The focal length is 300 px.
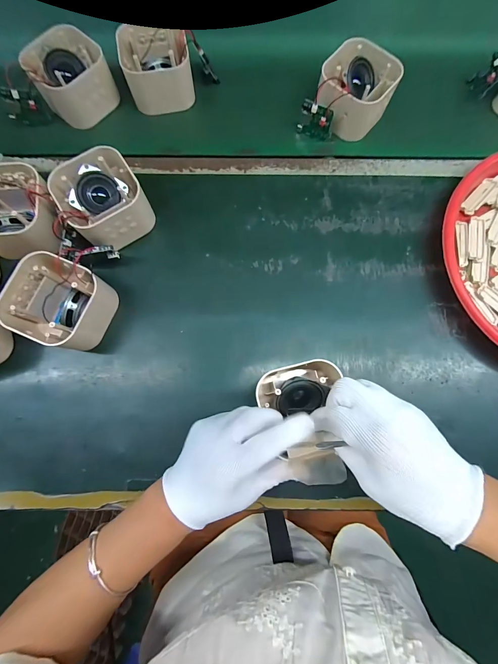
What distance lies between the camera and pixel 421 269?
0.37m

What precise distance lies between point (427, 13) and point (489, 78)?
0.888 ft

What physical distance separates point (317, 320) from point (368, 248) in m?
0.12

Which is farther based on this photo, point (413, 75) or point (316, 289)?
point (413, 75)

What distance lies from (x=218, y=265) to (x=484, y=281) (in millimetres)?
327

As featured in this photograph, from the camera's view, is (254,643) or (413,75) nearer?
(254,643)

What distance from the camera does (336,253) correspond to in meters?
0.38

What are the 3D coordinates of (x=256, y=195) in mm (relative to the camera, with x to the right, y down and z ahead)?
(10, -181, 395)

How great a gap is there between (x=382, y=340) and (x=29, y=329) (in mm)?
410

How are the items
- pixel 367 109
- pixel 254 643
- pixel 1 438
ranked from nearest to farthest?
1. pixel 254 643
2. pixel 1 438
3. pixel 367 109

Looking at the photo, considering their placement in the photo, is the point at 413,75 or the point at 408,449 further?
the point at 413,75

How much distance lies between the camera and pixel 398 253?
38.1 centimetres

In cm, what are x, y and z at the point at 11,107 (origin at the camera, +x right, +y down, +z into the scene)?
(-31.4, -29.6, 39.4)

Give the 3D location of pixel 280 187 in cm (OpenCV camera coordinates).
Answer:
(4.2, -19.3, 39.7)

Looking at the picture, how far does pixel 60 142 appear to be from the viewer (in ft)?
1.43

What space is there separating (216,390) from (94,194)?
0.898ft

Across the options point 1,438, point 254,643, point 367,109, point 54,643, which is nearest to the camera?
point 254,643

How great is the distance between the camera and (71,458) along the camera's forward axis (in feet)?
1.08

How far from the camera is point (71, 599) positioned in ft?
0.85

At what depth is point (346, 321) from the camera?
364mm

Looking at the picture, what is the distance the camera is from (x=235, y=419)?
271 mm

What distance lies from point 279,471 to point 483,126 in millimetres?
600

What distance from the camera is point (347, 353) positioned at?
0.36 metres
